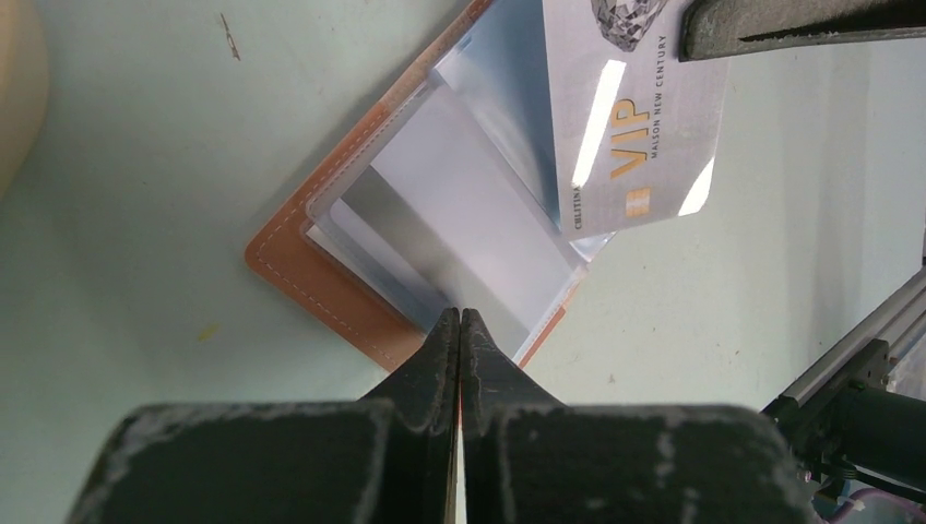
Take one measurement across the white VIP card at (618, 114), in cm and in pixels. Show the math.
Real size ~ 5.4 cm
Opposite edges: (553, 120), (722, 106)
Size in pixels = sqrt((722 - 553)**2 + (120 - 106)**2) = 170 px
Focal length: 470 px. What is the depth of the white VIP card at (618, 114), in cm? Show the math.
Depth = focal length * real size / size in pixels = 470 * 5.4 / 170 = 14.9 cm
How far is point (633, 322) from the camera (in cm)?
22.2
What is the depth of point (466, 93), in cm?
14.7
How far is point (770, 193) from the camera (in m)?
0.287
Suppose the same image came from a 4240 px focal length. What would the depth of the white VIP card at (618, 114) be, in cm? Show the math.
Depth = focal length * real size / size in pixels = 4240 * 5.4 / 170 = 134.7 cm
